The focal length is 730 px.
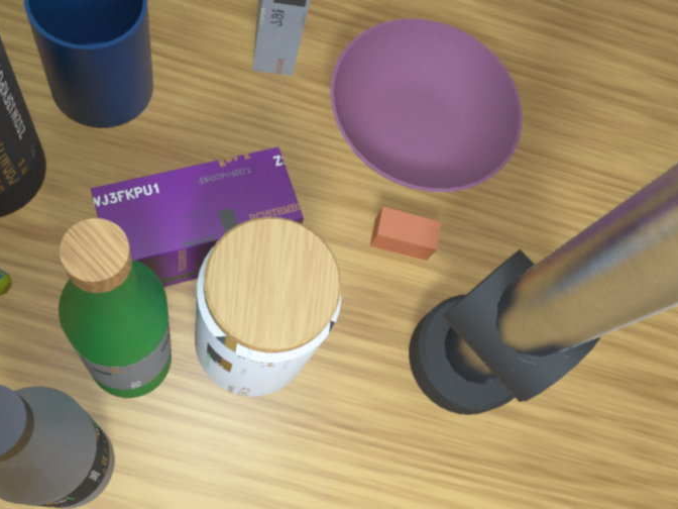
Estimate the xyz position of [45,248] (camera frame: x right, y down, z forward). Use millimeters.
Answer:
(-224, -4, 547)

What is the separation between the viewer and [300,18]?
0.569 m

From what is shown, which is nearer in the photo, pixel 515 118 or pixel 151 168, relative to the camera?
pixel 151 168

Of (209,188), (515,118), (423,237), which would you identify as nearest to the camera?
(209,188)

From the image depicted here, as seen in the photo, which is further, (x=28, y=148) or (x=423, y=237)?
(x=423, y=237)

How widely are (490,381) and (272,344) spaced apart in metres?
0.204

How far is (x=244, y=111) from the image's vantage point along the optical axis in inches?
24.46

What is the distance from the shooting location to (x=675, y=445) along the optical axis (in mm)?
594

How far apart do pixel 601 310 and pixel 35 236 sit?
0.410m

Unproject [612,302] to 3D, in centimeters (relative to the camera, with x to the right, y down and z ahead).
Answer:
(12.6, 2.2, 34.1)

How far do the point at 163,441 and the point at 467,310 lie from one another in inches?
9.27

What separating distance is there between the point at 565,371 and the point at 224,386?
23.3 centimetres

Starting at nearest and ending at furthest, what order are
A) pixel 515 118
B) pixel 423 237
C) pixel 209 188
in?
pixel 209 188 < pixel 423 237 < pixel 515 118

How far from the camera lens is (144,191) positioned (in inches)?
19.62

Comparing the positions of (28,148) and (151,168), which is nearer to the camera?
(28,148)

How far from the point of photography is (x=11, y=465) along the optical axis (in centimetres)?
31.6

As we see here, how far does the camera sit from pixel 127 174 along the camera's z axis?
58.1 centimetres

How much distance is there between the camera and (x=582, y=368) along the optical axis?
1.973ft

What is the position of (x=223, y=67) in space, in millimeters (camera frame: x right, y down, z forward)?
(-101, -164, 632)

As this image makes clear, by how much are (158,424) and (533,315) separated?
277mm

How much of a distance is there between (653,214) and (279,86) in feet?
1.339

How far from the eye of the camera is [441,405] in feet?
1.828

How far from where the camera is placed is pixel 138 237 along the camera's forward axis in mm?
486
